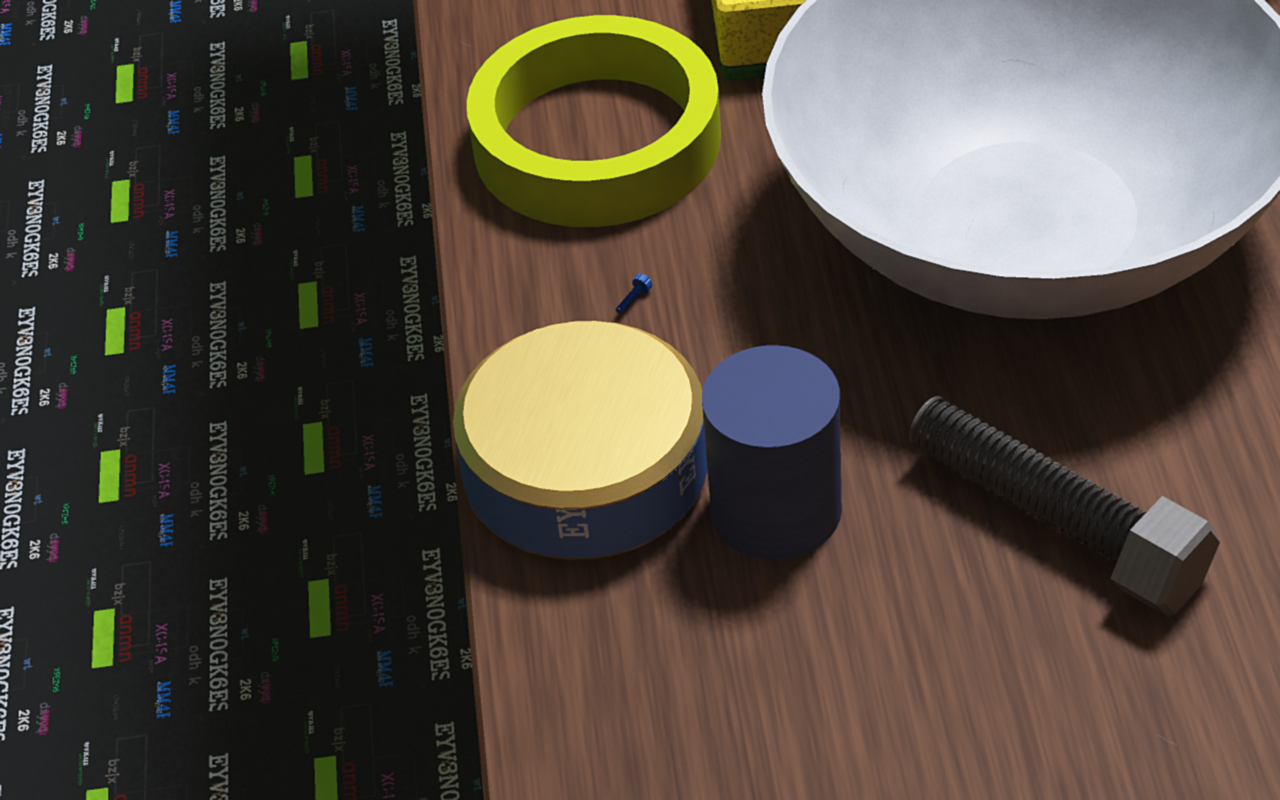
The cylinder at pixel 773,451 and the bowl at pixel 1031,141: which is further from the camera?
the bowl
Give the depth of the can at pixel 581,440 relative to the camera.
81.5 cm
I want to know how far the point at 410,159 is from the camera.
205.3 cm
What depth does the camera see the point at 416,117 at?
208.9 cm
